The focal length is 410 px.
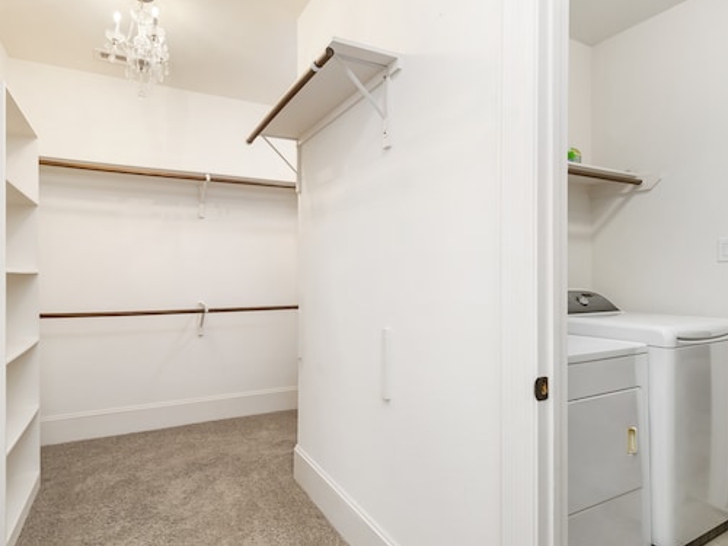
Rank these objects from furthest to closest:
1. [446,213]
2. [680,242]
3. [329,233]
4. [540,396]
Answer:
1. [680,242]
2. [329,233]
3. [446,213]
4. [540,396]

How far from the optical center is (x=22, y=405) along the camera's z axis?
1.89m

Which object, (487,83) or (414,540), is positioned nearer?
(487,83)

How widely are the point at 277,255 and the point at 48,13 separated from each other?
2.05m

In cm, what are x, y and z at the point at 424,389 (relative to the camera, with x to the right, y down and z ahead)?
(19, 37, 132)

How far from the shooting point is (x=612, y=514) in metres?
1.55

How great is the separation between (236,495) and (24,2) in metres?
2.78

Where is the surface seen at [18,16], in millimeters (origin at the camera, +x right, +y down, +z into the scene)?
(-1903, -1409, 2066)

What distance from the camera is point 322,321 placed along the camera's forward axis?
6.48 feet

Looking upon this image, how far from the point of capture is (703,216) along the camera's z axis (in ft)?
7.33

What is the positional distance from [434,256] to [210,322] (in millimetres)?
2309

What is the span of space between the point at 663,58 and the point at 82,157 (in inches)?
141

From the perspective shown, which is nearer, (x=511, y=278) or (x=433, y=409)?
(x=511, y=278)

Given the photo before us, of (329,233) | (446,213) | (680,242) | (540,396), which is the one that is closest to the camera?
(540,396)

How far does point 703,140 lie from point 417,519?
2307mm

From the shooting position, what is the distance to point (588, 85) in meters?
2.70

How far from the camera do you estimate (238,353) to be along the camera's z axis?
124 inches

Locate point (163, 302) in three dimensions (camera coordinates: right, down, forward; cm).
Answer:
(-150, 22, 289)

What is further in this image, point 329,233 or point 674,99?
point 674,99

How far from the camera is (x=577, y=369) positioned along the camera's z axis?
1440 mm

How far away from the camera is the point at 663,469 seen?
1649 millimetres

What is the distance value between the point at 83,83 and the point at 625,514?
378 centimetres

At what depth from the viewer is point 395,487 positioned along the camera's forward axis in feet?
4.73
